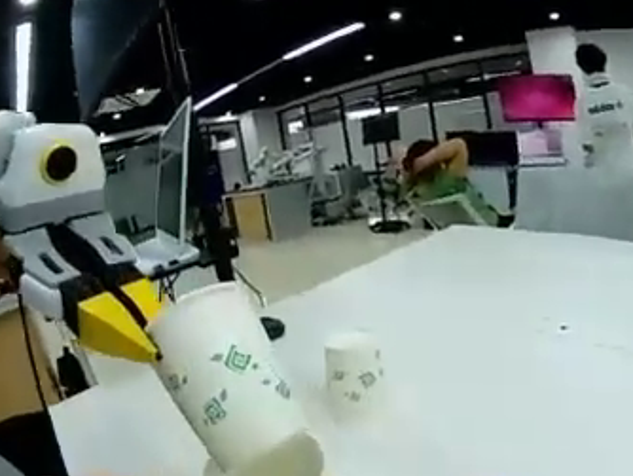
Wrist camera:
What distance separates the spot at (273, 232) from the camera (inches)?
roughly 200.7 inches
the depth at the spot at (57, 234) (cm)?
roughly 22.7 centimeters
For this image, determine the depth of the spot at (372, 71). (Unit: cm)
roughly 555.8 centimeters
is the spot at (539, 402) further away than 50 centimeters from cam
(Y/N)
N
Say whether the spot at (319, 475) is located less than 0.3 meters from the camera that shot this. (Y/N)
Y
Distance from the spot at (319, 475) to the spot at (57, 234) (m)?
roughly 0.222 meters
